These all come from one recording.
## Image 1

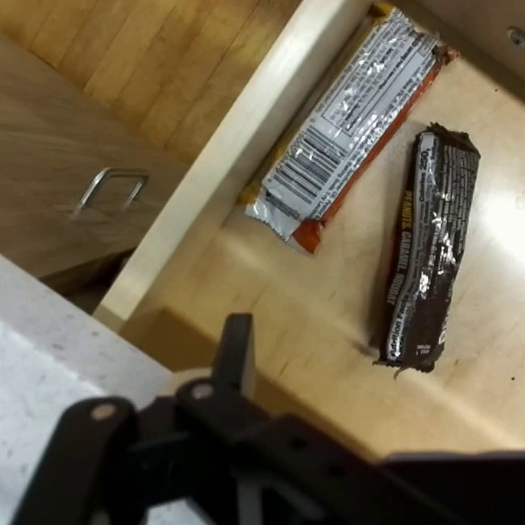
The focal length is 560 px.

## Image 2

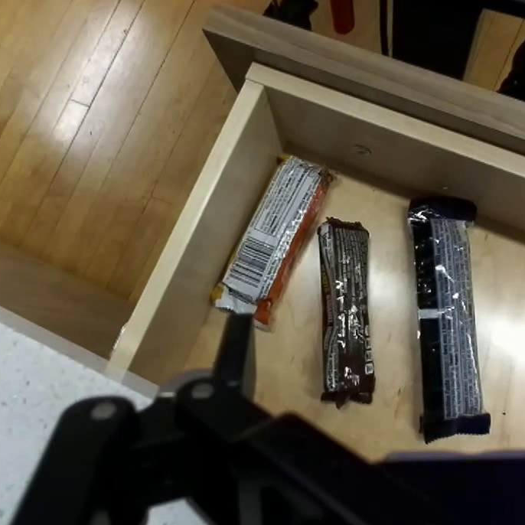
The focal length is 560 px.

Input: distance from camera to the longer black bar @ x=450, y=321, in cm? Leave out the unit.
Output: 36.7
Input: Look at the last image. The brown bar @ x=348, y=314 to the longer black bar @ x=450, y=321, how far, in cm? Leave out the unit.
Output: 6.8
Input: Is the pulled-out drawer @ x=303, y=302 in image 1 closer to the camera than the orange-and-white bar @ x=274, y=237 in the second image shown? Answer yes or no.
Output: yes
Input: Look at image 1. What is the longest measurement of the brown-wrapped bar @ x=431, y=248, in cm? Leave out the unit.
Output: 12.0
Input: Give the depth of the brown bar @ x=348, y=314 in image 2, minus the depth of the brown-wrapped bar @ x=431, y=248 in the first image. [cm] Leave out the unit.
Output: 9.8
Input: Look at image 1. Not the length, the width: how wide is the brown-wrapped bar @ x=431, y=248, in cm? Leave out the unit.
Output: 3.5
